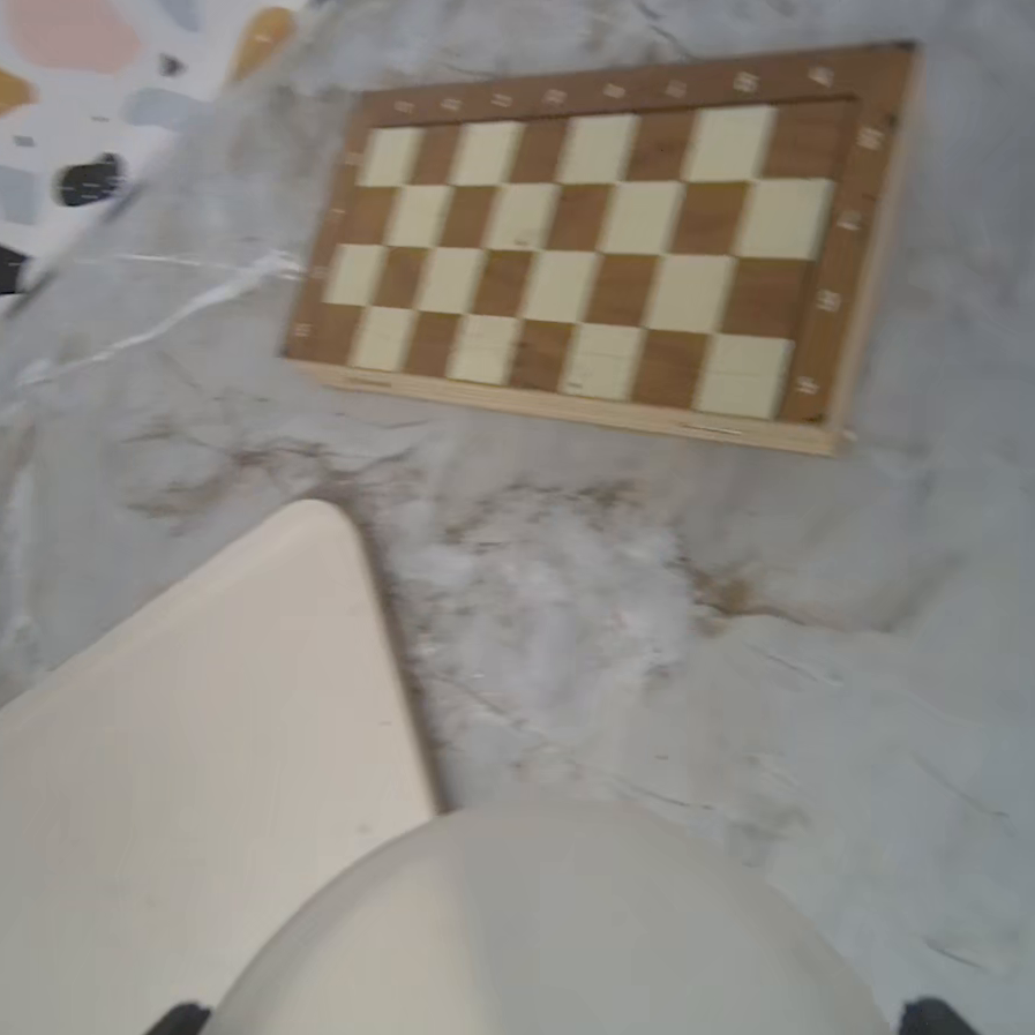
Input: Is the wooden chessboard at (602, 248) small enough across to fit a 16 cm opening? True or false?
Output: True
